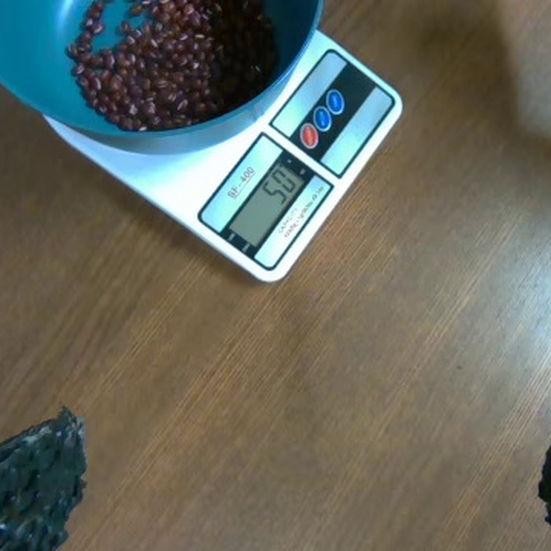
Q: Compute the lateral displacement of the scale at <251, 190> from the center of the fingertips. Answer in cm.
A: 4.2 centimetres to the left, approximately.
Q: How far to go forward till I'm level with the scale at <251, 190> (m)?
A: About 0.223 metres along the axis.
